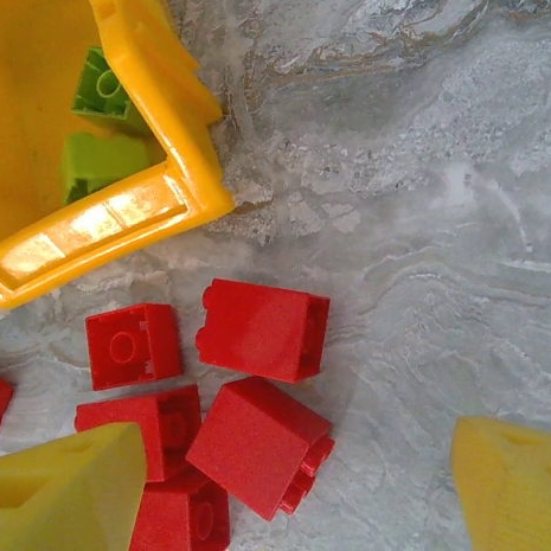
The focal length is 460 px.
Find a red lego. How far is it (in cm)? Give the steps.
Pixel: (263, 331)
Edge pixels: (206, 322), (323, 341)
Span in pixels = √((323 - 206)² + (341 - 322)²) = 119 px
Physical span ≈ 4.5 cm
Depth = focal length · physical span / span in pixels = 460 · 4.5 / 119 = 17.4 cm
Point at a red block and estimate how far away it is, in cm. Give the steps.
Pixel: (261, 443)
Edge pixels: (208, 412), (313, 481)
Span in pixels = √((313 - 208)² + (481 - 412)²) = 126 px
Physical span ≈ 4.6 cm
Depth = focal length · physical span / span in pixels = 460 · 4.6 / 126 = 16.8 cm
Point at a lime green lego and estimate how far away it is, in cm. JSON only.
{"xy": [103, 103], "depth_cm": 21.6}
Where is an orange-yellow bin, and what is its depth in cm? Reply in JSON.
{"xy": [0, 52], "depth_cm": 24.4}
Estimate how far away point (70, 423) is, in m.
0.224
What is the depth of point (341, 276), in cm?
19.0
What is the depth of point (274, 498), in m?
0.157
